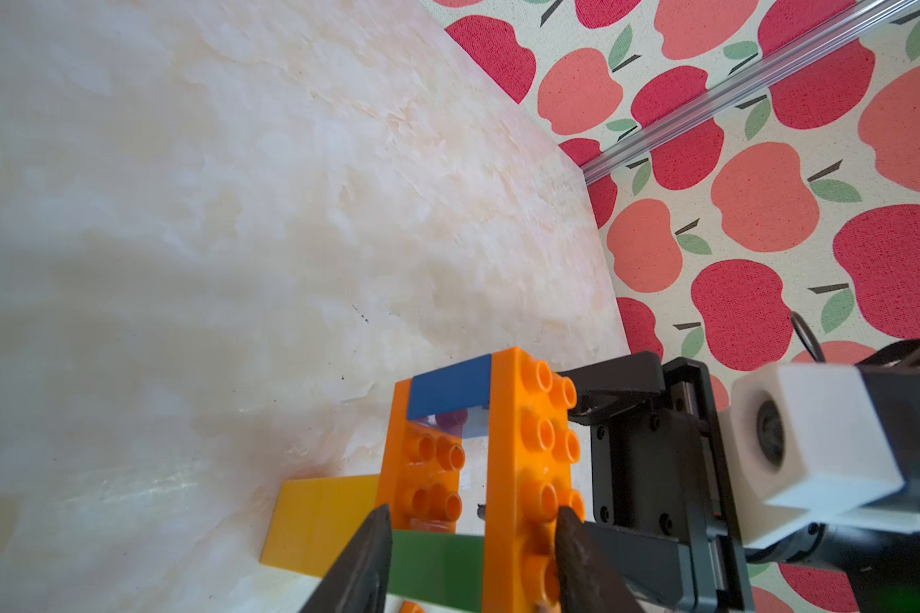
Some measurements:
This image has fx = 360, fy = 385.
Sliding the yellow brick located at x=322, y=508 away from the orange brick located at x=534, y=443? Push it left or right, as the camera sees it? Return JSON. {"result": "left"}
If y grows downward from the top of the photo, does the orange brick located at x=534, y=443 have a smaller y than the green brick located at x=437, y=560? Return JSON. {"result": "yes"}
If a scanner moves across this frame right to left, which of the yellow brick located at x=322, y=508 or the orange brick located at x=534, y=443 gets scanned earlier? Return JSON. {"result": "the orange brick"}
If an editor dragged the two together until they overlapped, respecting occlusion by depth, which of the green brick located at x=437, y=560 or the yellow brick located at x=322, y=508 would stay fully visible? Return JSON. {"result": "the green brick"}
